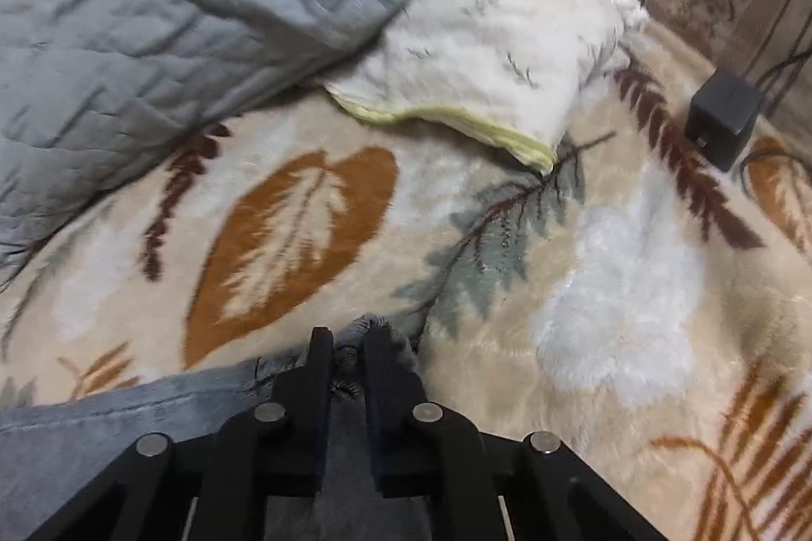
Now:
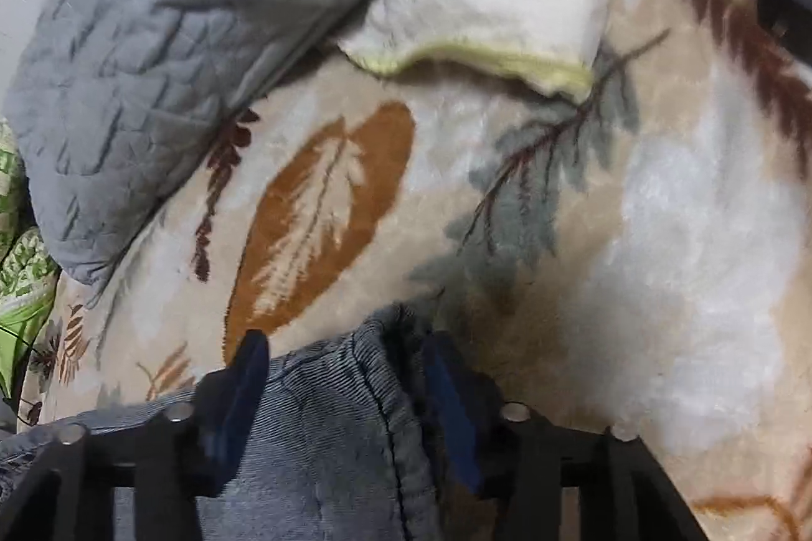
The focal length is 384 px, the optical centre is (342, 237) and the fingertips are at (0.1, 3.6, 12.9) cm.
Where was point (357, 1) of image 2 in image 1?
[354, 52]
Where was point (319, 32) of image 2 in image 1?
[311, 69]
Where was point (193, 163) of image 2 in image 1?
[150, 163]
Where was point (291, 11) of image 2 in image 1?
[300, 44]
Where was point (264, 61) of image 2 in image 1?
[255, 82]
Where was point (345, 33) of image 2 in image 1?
[333, 77]
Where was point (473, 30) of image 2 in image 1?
[471, 105]
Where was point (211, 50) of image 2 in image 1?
[214, 56]
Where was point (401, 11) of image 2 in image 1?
[403, 72]
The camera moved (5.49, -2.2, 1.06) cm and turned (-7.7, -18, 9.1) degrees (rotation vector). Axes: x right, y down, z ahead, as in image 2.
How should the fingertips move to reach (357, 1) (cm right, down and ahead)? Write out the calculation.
In image 1: (354, 52)
Lens distortion: noticeable, but triangulation still works here
With the camera's turn undone = (354, 52) rotated by (7.7, 18, -9.1) degrees = (447, -38)
Disparity in x = 447 - 357 = 90 px
Pixels from centre = 447 - 342 = 105 px
Depth = (focal length × move right - pixels from centre × move ahead) / disparity = (384 × 5.49 - 105 × 1.06) / 90 = (2108.16 - 111.3) / 90 = 1996.86 / 90 = 22.2 cm
Right of the camera ≈ 1.0 cm
Down from the camera ≈ -15.8 cm
Offset = (right, down, depth) - fingertips = (1.0, -15.8, 22.2) - (0.1, 3.6, 12.9) = (0.9, -19.4, 9.3) cm
If I closed now, would that point be between the fingertips? no
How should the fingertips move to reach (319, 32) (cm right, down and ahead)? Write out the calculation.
In image 1: (311, 69)
Lens distortion: noticeable, but triangulation still works here
With the camera's turn undone = (311, 69) rotated by (7.7, 18, -9.1) degrees = (402, -2)
Disparity in x = 402 - 319 = 83 px
Pixels from centre = 402 - 342 = 60 px
Depth = (focal length × move right - pixels from centre × move ahead) / disparity = (384 × 5.49 - 60 × 1.06) / 83 = (2108.16 - 63.6) / 83 = 2044.56 / 83 = 24.6 cm
Right of the camera ≈ -1.7 cm
Down from the camera ≈ -14.7 cm
Offset = (right, down, depth) - fingertips = (-1.7, -14.7, 24.6) - (0.1, 3.6, 12.9) = (-1.8, -18.3, 11.7) cm
If I closed now, would that point be between the fingertips? no
